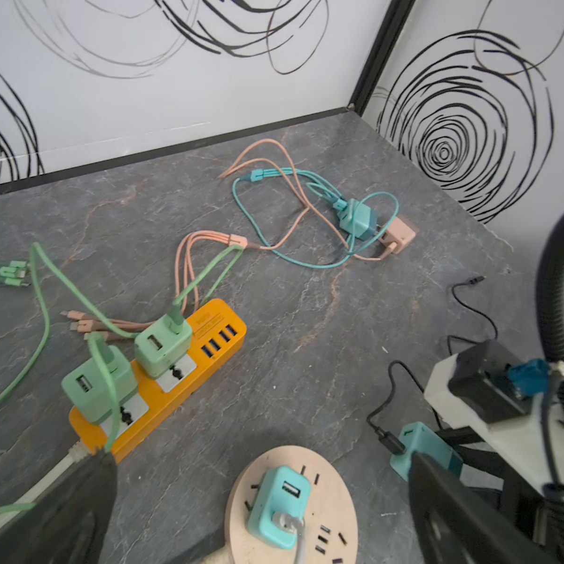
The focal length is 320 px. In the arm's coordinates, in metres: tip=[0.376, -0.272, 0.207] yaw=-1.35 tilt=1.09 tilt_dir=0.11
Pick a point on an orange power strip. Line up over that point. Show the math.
Orange power strip: at (204, 320)
Where the gripper would land: (205, 504)
Gap right in the picture ≈ -0.017 m
Gap up in the picture ≈ 0.138 m
Picture right, in the arm's axes = (cos(yaw), sin(yaw)) = (cos(-1.35), sin(-1.35)) = (0.219, -0.976)
Picture up, in the arm's axes = (-sin(yaw), cos(yaw)) = (0.976, 0.219)
Move = gap right × picture right + gap up × picture up = -0.017 × (0.219, -0.976) + 0.138 × (0.976, 0.219) = (0.131, 0.047) m
Target = tip + move = (0.376, -0.272) + (0.131, 0.047) = (0.507, -0.225) m
Length of the move = √(0.131² + 0.047²) = 0.139 m
Already lined up (within 0.02 m)? 0.139 ≥ 0.02, so no
